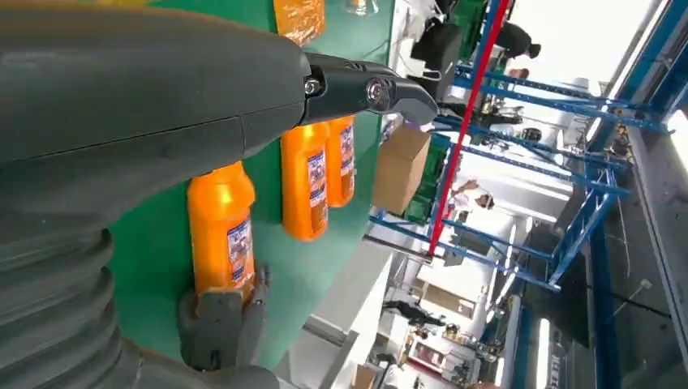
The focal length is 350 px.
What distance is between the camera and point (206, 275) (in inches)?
16.97

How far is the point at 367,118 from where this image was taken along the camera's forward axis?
86.0cm

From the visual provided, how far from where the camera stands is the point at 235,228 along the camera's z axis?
16.57 inches

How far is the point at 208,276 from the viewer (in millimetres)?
431

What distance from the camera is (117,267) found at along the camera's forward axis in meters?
0.360

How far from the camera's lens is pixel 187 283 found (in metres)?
0.467
